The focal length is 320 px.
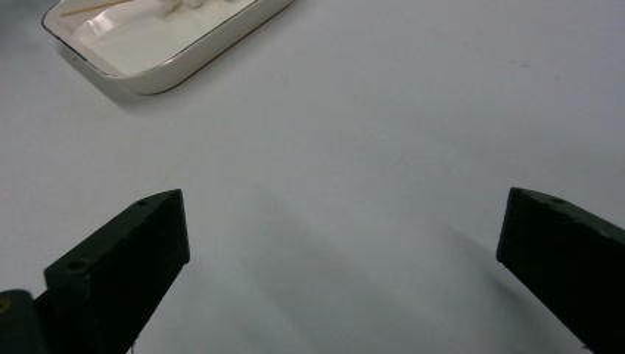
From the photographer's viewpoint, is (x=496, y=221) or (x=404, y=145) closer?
(x=496, y=221)

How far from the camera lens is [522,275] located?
8.1cm

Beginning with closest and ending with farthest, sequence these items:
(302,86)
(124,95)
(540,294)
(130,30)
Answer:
(540,294) → (302,86) → (124,95) → (130,30)

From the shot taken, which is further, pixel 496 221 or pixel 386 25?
pixel 386 25

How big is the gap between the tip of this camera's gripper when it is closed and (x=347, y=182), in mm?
19

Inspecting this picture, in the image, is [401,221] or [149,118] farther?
[149,118]

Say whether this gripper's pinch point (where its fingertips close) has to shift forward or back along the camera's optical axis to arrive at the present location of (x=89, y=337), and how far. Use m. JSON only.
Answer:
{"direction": "back", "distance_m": 0.056}

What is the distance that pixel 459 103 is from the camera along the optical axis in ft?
0.470

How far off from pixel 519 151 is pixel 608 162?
1.13 inches

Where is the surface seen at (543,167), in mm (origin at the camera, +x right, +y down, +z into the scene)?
(87, -4, 119)

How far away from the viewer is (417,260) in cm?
10.7

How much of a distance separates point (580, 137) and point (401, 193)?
74mm

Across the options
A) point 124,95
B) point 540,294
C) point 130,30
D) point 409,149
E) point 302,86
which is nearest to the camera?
point 540,294

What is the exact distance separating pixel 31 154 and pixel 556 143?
0.251 meters

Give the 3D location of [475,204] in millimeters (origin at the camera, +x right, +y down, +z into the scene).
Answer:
(59, 10, 115)

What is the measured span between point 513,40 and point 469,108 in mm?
56

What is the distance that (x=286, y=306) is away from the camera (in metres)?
0.105

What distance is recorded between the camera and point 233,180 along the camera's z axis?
13.9cm

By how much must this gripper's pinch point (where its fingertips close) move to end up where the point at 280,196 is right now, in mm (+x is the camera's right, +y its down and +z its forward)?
(-21, 0, 18)

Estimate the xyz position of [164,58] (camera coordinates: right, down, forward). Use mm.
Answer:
(-92, -75, 200)

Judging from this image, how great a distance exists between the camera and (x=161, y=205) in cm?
7.8

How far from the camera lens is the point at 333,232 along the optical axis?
11.8 cm

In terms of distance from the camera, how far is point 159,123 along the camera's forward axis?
0.168m

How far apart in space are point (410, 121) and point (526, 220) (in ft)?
0.242

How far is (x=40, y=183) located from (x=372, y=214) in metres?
0.161

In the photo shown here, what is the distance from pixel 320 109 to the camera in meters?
0.155

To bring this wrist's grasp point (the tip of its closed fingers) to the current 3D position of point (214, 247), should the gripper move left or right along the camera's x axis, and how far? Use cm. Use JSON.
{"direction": "left", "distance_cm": 4.6}
